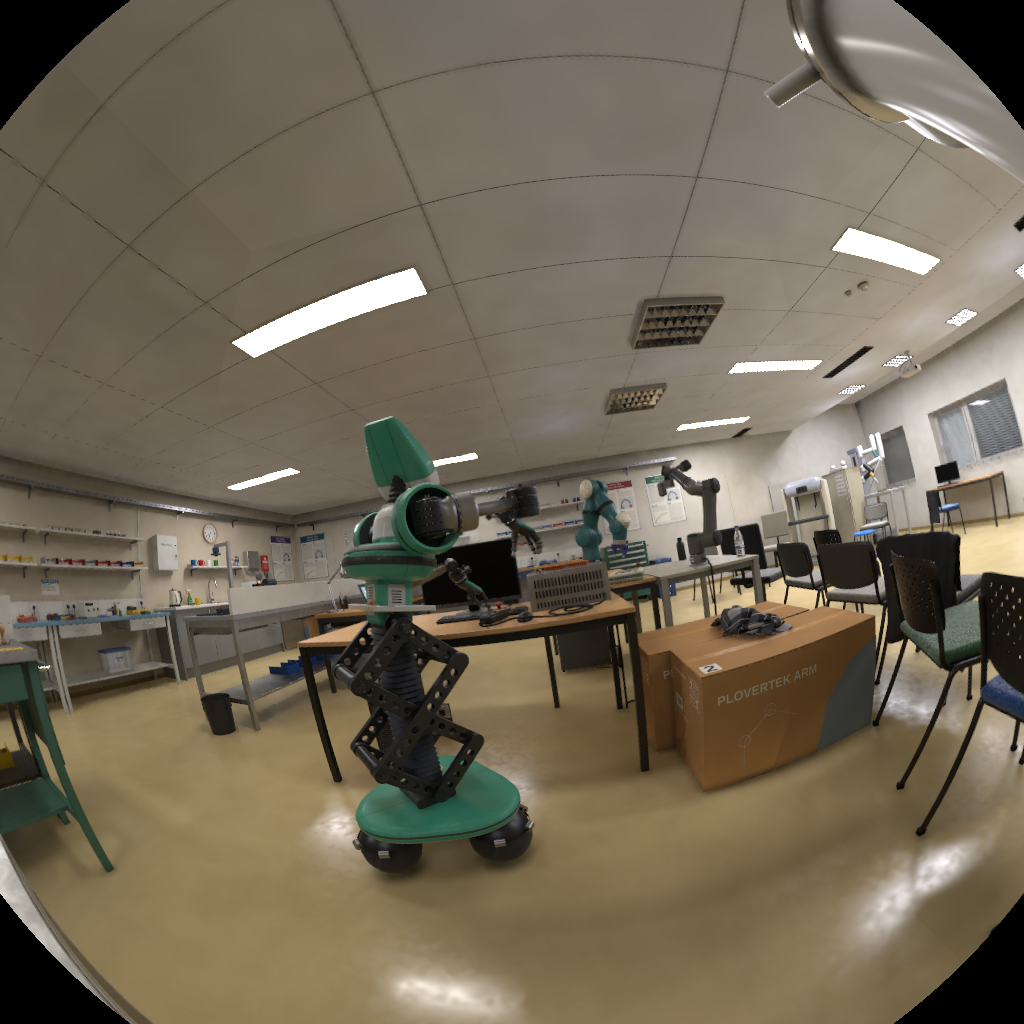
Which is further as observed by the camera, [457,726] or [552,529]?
[552,529]

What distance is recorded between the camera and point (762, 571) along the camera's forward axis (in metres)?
2.980

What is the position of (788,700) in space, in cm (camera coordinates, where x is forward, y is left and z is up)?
(103.5, -101.2, -69.0)

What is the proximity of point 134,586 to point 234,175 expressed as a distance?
484.6 centimetres

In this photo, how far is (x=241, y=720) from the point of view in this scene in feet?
7.143

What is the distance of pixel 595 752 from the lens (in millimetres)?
1578

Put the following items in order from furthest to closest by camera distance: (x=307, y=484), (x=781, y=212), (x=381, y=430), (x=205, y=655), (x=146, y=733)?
1. (x=307, y=484)
2. (x=205, y=655)
3. (x=146, y=733)
4. (x=781, y=212)
5. (x=381, y=430)

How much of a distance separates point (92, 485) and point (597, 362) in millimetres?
5767

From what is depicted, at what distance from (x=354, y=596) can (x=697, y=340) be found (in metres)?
4.162

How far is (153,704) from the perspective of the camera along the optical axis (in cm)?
219.3

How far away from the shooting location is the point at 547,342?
2.614 m

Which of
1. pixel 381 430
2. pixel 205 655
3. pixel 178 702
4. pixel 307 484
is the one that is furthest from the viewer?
pixel 307 484

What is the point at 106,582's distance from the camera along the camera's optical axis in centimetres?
264.6

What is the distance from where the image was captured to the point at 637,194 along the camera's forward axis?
1.276 metres

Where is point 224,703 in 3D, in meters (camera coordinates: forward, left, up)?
(1.937, 2.021, -1.346)

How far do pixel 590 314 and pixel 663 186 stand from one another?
1113mm

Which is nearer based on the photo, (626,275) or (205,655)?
(626,275)

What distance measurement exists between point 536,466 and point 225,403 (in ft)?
16.025

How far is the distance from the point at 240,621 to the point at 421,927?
2.357 m

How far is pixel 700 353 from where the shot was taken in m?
2.955

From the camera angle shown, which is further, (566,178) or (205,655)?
(205,655)

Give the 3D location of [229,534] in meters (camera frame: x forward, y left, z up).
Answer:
(5.095, 4.603, -0.367)

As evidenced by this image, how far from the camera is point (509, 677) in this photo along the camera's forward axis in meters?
3.099
